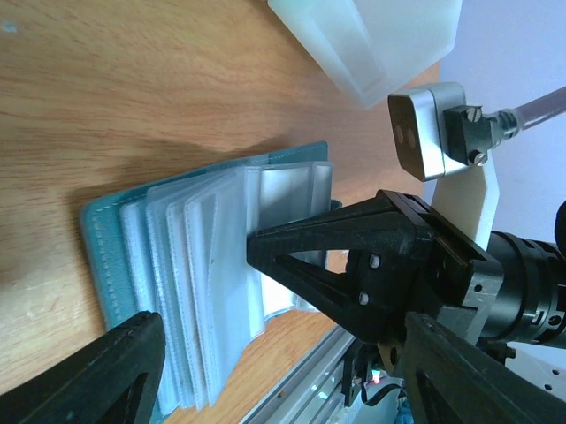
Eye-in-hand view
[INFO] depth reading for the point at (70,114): 10.5 cm
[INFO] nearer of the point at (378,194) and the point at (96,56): the point at (96,56)
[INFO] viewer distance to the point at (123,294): 12.3 cm
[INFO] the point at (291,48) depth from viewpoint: 20.2 cm
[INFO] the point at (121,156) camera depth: 12.2 cm
